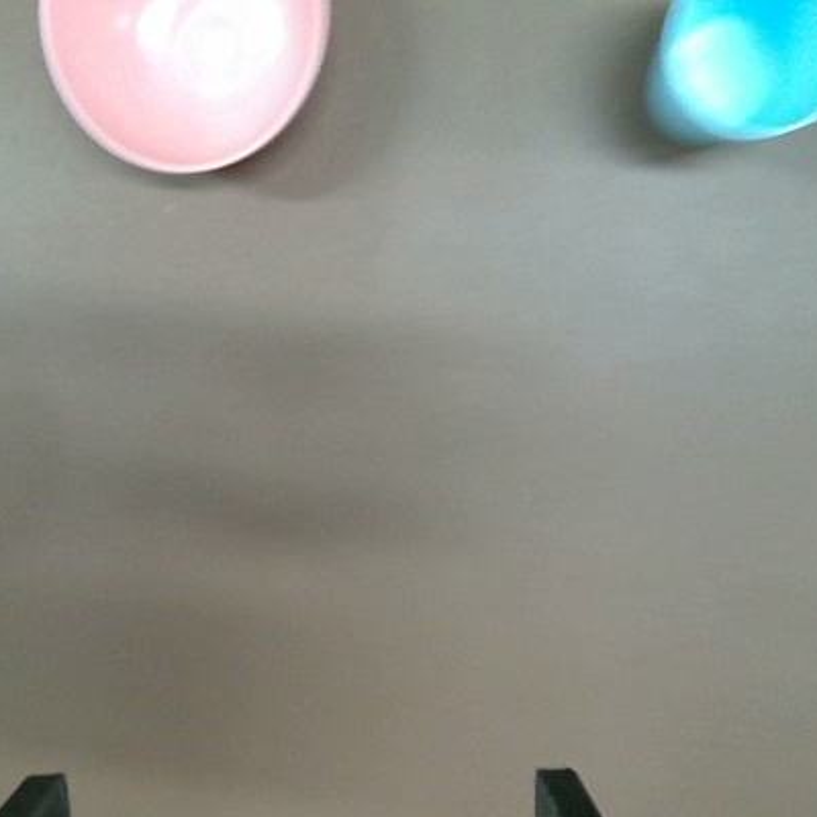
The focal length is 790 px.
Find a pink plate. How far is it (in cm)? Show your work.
Location: (182, 86)
Edge pixels: (56, 86), (311, 86)
Span in the image = 311 - 56 = 255 px
Actual span ≈ 12.7 cm
Depth = focal length · actual span / span in the image = 790 · 12.7 / 255 = 39.3 cm
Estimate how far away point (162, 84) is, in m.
0.40
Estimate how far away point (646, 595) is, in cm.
44.7
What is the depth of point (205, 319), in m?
0.44
